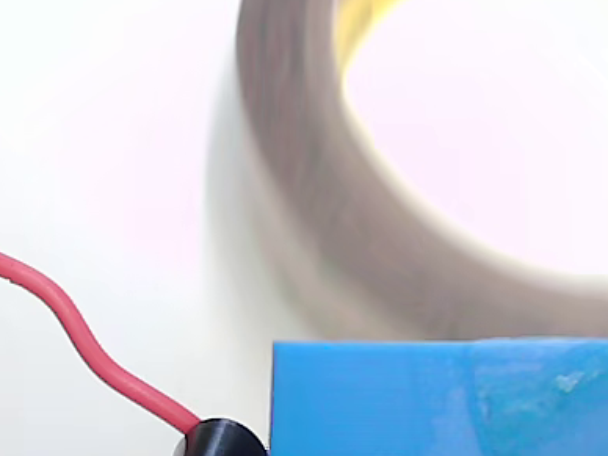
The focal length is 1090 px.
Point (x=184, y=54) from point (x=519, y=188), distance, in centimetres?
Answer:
It's about 11.4 cm.
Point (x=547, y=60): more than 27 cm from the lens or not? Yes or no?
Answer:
yes
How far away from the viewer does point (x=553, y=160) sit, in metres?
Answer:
Point (x=553, y=160) sits about 0.324 m away.
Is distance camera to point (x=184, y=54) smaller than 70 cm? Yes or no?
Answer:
yes
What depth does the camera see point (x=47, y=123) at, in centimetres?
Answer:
32.9 cm from the camera.
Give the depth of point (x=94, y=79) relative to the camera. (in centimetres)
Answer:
33.7 cm or so.
